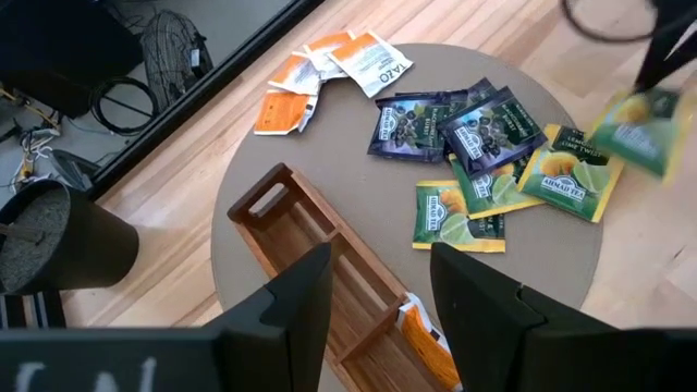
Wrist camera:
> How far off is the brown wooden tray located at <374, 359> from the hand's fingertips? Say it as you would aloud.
Eight inches
